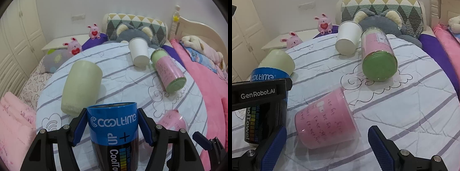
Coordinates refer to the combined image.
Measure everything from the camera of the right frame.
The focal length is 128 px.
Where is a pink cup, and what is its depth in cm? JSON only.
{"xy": [327, 120], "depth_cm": 13.5}
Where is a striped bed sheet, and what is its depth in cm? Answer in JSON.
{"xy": [402, 117], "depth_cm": 16.2}
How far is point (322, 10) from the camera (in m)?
1.149
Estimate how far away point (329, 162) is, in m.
0.147
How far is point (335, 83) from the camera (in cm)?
25.0
